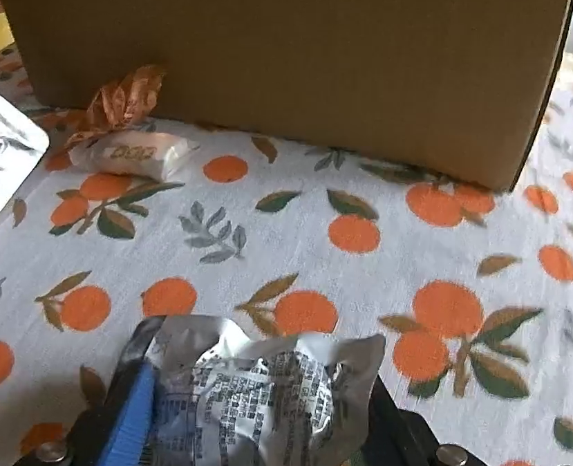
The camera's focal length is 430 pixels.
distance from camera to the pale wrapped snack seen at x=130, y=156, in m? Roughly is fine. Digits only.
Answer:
0.19
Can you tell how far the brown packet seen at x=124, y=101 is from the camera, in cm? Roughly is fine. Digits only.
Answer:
18
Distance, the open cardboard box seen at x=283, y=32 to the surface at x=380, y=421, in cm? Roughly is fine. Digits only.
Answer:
15
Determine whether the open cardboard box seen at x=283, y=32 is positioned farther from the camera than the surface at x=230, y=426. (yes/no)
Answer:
yes
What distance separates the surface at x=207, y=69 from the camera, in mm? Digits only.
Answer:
194
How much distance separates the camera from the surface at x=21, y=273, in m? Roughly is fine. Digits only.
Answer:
0.16
